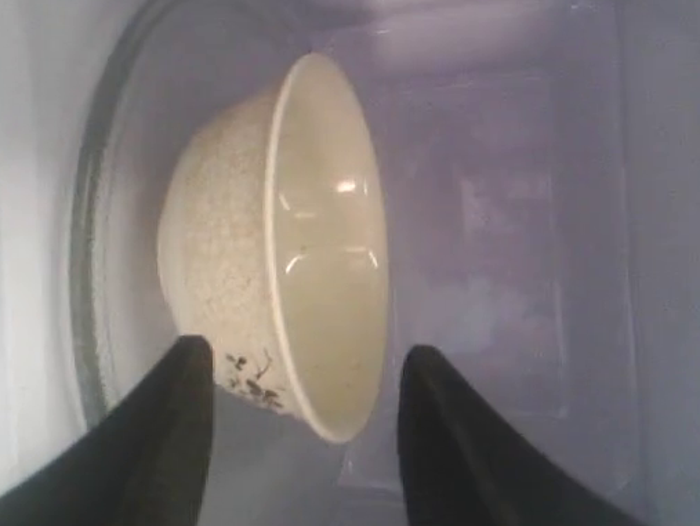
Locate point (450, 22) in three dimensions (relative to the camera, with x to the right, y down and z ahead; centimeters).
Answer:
(5.7, -13.7, 38.5)

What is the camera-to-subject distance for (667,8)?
31.3 cm

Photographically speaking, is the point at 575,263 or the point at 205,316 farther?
the point at 575,263

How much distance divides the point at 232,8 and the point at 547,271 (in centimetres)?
22.2

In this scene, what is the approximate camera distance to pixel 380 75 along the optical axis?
40.5 centimetres

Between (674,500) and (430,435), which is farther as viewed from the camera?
(674,500)

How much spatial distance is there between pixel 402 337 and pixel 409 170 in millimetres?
101

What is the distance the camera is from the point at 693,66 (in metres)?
0.295

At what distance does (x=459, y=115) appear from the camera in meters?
0.399

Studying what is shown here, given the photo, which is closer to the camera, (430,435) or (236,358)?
(430,435)

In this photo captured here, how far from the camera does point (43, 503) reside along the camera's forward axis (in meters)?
0.072

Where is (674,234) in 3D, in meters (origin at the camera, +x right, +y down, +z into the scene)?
(0.150, -0.014, 0.324)

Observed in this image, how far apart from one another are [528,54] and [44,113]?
0.285 m

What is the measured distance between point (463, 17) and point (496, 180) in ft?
0.308

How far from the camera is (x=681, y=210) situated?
12.46 inches

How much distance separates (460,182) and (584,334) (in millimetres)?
109

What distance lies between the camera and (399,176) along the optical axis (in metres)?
0.411

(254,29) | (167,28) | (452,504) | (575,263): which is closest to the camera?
(452,504)

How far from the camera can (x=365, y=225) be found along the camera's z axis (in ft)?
0.871

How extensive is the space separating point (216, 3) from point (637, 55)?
0.688 ft

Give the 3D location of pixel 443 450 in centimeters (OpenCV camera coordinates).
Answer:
(1.3, 2.7, 9.9)

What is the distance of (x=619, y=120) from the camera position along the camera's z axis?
0.365 m

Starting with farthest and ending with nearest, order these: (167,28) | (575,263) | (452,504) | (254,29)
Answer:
(575,263)
(254,29)
(167,28)
(452,504)
